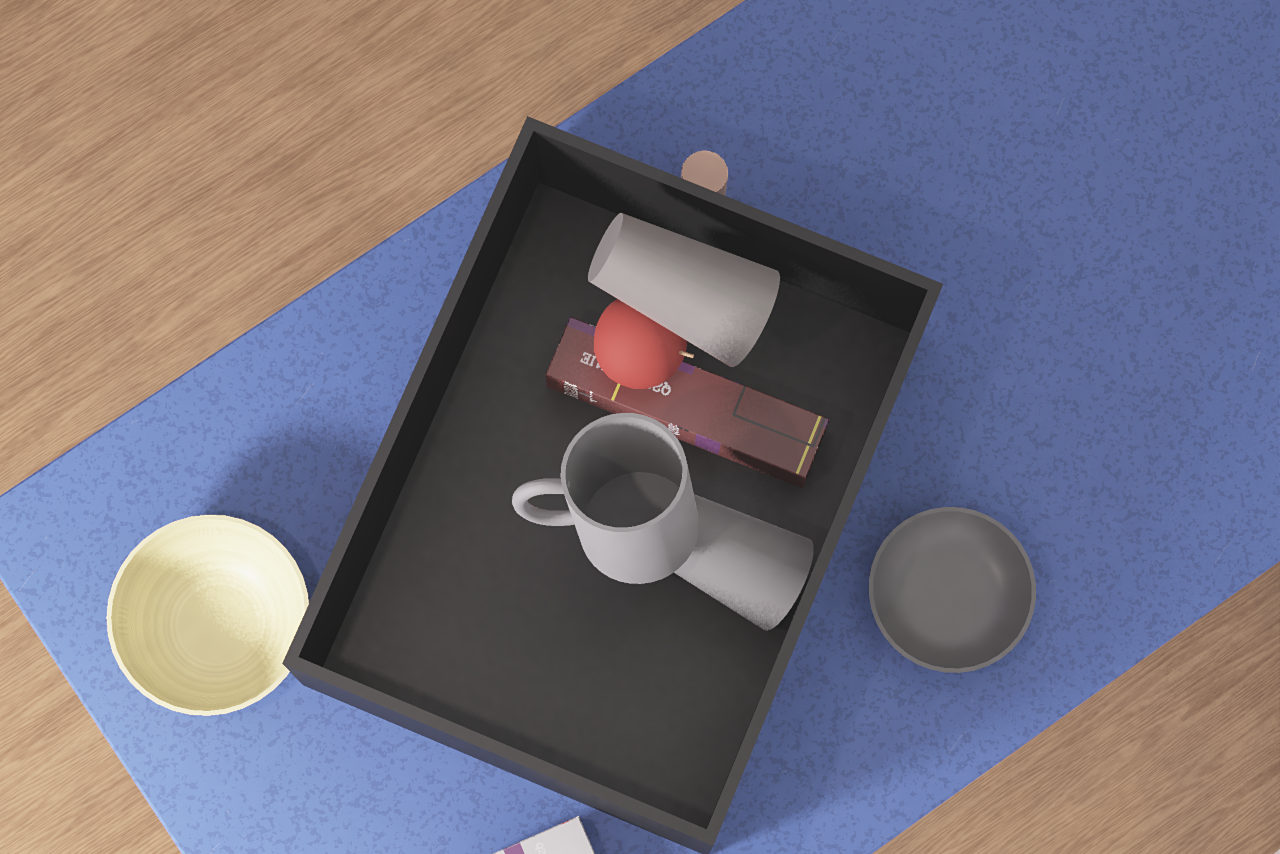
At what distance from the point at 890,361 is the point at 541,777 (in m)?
0.39

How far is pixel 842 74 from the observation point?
198.2cm

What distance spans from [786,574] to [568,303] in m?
0.26

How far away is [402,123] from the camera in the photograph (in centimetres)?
269.7

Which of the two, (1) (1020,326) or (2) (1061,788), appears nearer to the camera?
(1) (1020,326)

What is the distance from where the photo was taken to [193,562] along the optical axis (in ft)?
6.21

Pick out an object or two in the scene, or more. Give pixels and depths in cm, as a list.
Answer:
- box (697, 409): 188.8 cm
- bowl (952, 589): 190.1 cm

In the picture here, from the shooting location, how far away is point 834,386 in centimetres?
193.1

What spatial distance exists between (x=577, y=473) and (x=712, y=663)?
0.20 metres

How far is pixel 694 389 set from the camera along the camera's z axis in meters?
1.89

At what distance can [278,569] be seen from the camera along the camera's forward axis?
6.165ft

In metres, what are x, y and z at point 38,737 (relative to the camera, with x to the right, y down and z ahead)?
(-0.561, 0.290, 2.570)

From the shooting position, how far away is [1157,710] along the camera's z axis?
2.58 m

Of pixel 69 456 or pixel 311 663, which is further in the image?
pixel 69 456

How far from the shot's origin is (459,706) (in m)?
1.88

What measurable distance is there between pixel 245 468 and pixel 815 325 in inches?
16.19

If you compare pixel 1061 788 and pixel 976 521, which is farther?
pixel 1061 788

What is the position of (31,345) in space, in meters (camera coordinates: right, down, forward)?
(-0.585, -0.078, 2.648)
